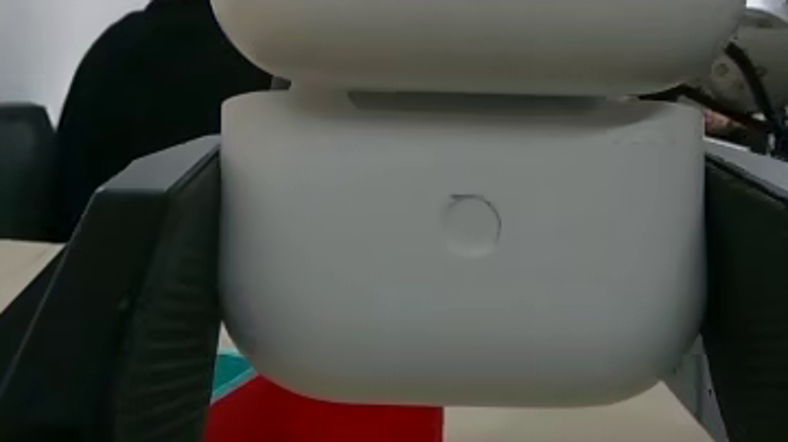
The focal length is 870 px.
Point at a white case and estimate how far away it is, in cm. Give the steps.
Position in the image: (432, 250)
Opposite edges: (223, 241), (702, 257)
Span in the image = √((702 - 223)² + (257 - 241)²) = 479 px
Real span ≈ 4.9 cm
Distance from the camera = focal length · real span / span in the image = 870 · 4.9 / 479 = 8.9 cm
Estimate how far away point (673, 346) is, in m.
0.084
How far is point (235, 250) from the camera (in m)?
0.088
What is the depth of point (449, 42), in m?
0.080
